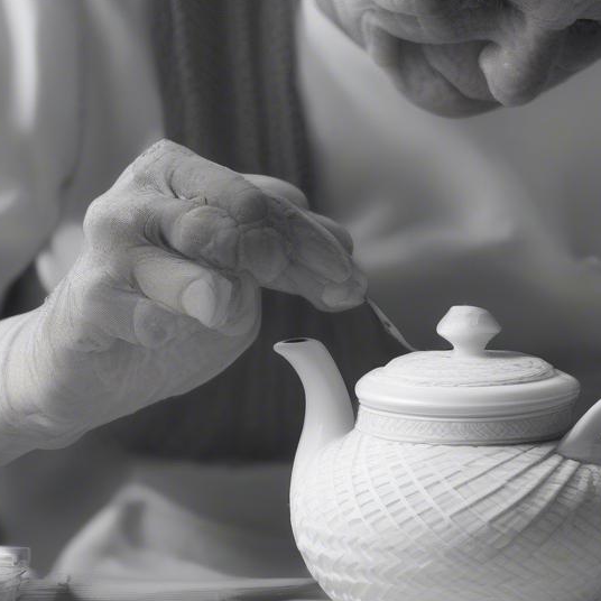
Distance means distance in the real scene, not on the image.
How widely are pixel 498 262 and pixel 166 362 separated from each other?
374 mm

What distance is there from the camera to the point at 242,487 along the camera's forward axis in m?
1.27

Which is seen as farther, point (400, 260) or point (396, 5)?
point (400, 260)

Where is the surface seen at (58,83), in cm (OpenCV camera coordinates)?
(-19, -17, 115)

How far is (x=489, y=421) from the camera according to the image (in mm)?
762

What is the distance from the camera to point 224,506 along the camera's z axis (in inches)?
50.2

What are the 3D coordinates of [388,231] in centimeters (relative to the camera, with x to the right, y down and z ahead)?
(7, -6, 120)

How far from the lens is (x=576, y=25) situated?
0.87 metres

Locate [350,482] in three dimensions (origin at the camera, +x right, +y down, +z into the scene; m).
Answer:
(0.03, 0.10, 0.77)

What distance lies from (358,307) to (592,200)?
23cm

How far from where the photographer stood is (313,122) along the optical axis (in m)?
1.17

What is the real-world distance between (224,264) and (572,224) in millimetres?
523

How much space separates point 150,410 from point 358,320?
209mm

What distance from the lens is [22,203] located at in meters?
1.15

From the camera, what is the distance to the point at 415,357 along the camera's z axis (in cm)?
81

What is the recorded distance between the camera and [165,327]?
0.85m

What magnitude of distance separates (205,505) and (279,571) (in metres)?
0.09

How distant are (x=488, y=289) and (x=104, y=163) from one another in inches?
13.4

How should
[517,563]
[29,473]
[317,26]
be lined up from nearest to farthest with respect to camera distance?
[517,563], [317,26], [29,473]

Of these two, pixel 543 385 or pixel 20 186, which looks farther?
pixel 20 186

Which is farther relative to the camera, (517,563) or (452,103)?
(452,103)

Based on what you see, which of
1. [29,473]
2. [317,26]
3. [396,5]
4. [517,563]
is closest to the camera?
[517,563]

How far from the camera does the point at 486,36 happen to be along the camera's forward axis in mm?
876
